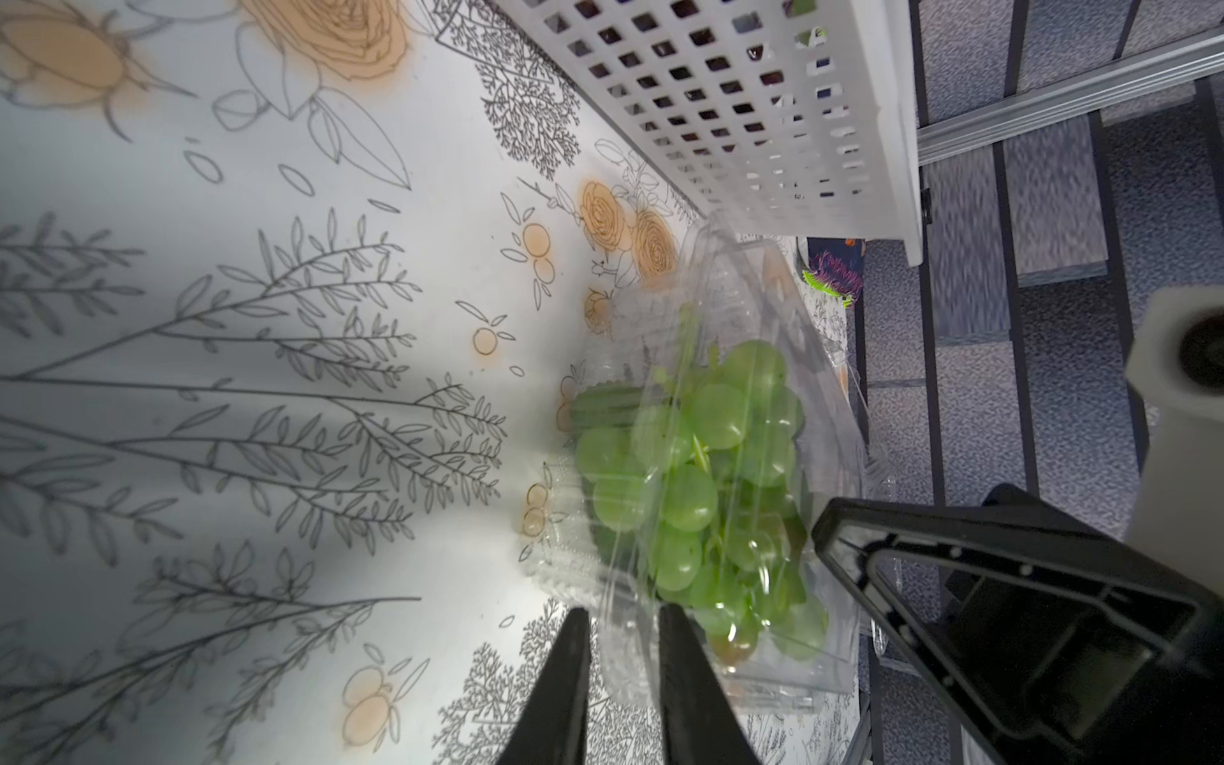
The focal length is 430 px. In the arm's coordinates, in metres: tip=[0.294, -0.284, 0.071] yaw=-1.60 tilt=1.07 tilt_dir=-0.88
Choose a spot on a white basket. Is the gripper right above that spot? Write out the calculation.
White basket: at (762, 102)
Where the gripper would land: (473, 581)
Error right in the picture ≈ 0.051 m
Error up in the picture ≈ 0.144 m
Picture right, in the arm's axes = (cos(yaw), sin(yaw)) = (cos(-1.60), sin(-1.60)) = (-0.029, -1.000)
Picture up, in the arm's axes = (-sin(yaw), cos(yaw)) = (1.000, -0.029)
Move = error right · picture right + error up · picture up = 0.051 · (-0.029, -1.000) + 0.144 · (1.000, -0.029) = (0.143, -0.055) m
Goal = tip + move = (0.294, -0.284) + (0.143, -0.055) = (0.437, -0.339) m
Length of the move = √(0.143² + (-0.055)²) = 0.153 m
Lined up (within 0.02 m)? 0.153 ≥ 0.02, so no
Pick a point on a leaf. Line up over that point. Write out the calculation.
Leaf: at (367, 150)
Where the gripper would land: (473, 581)
Error right in the picture ≈ -0.039 m
Error up in the picture ≈ 0.107 m
Picture right, in the arm's axes = (cos(yaw), sin(yaw)) = (cos(-1.60), sin(-1.60)) = (-0.029, -1.000)
Picture up, in the arm's axes = (-sin(yaw), cos(yaw)) = (1.000, -0.029)
Move = error right · picture right + error up · picture up = -0.039 · (-0.029, -1.000) + 0.107 · (1.000, -0.029) = (0.108, 0.036) m
Goal = tip + move = (0.294, -0.284) + (0.108, 0.036) = (0.402, -0.248) m
Length of the move = √(0.108² + 0.036²) = 0.114 m
Lined up to begin with (within 0.02 m)? 0.114 ≥ 0.02, so no
